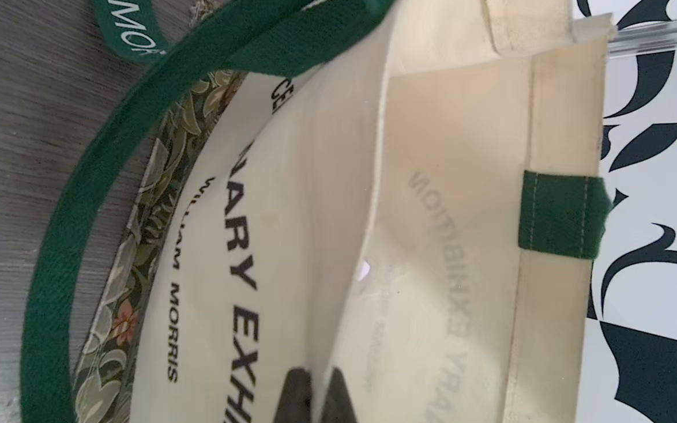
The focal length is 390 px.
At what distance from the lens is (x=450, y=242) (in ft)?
0.789

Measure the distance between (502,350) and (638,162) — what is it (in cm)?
68.0

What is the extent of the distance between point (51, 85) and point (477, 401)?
0.290 m

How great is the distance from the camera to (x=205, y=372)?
11.9 centimetres

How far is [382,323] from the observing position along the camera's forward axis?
0.809 feet

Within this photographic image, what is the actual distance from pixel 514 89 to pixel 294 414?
0.633ft

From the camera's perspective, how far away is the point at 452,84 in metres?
0.222

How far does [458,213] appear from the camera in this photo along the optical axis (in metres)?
0.238

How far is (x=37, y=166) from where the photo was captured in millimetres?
198

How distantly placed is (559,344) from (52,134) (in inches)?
11.59

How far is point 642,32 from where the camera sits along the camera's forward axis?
73.7cm

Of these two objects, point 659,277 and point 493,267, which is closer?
point 493,267

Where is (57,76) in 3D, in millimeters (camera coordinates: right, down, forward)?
(-160, -72, 200)

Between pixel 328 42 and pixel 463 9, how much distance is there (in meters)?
0.109

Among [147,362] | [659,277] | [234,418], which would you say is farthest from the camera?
[659,277]

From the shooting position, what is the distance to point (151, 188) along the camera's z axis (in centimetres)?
24.7

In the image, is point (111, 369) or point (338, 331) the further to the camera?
point (111, 369)

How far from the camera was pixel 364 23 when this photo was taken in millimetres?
88

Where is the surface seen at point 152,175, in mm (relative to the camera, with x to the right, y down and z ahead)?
(-124, -23, 245)

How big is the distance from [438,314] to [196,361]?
0.158 m

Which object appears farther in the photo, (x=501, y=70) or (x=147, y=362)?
(x=501, y=70)

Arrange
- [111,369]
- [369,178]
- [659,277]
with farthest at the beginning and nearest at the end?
[659,277] → [111,369] → [369,178]

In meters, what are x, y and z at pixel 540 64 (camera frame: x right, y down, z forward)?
(0.101, -0.071, 0.203)
